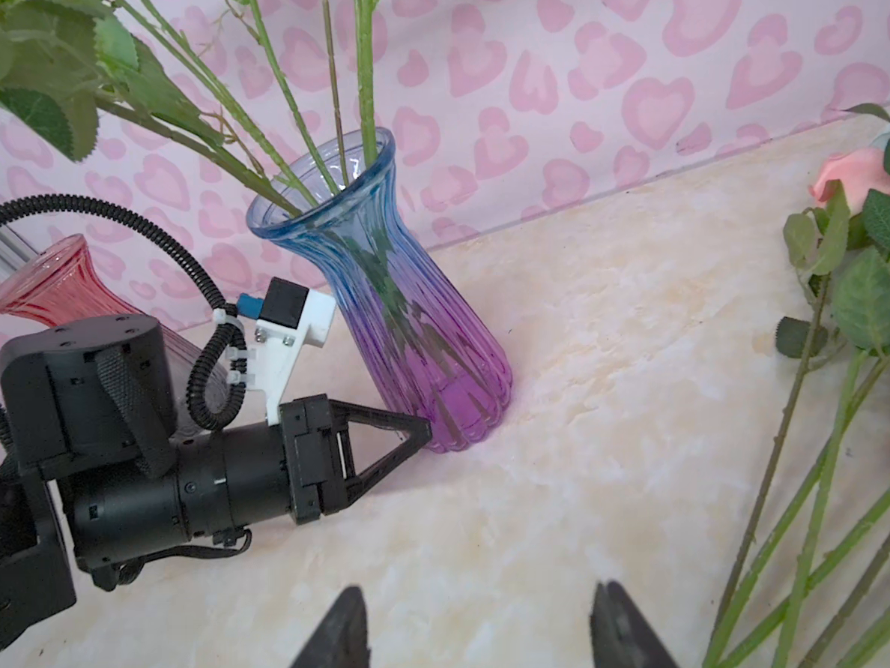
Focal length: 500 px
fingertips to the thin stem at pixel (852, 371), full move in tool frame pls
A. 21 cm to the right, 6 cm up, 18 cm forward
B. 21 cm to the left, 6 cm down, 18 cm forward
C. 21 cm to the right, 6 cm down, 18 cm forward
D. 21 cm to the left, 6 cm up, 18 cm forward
C

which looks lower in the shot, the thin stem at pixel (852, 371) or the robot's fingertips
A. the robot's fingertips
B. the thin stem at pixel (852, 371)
A

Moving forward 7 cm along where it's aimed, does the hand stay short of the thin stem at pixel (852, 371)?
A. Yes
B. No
A

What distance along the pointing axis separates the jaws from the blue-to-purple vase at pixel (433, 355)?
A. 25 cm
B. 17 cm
A

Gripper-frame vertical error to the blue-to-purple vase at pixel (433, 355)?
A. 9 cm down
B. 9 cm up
A

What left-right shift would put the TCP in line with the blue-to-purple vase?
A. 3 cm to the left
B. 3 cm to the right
A

